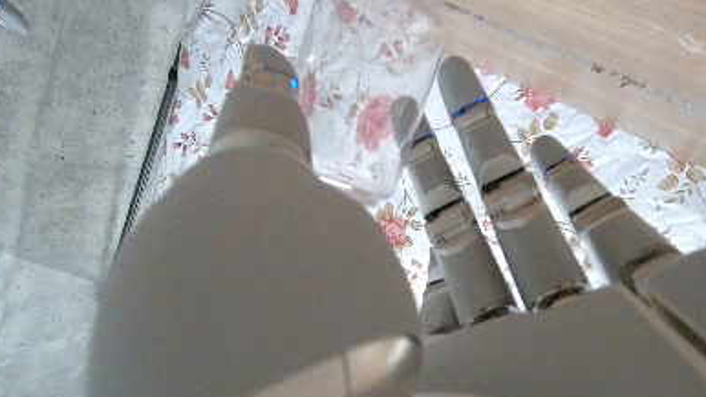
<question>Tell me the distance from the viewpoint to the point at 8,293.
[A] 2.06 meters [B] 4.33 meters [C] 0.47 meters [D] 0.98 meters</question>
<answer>[D] 0.98 meters</answer>
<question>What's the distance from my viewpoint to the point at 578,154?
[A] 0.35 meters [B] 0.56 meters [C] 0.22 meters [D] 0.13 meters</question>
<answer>[B] 0.56 meters</answer>
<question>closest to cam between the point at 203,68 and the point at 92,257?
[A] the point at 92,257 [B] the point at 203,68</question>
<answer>[B] the point at 203,68</answer>
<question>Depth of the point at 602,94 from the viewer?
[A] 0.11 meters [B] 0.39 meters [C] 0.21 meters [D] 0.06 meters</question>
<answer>[B] 0.39 meters</answer>
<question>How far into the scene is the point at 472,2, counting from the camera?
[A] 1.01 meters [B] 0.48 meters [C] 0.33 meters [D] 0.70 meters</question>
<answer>[C] 0.33 meters</answer>
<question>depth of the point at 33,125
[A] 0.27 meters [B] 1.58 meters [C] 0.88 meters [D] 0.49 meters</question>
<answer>[C] 0.88 meters</answer>
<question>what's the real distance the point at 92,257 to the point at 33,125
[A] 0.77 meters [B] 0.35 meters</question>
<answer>[B] 0.35 meters</answer>
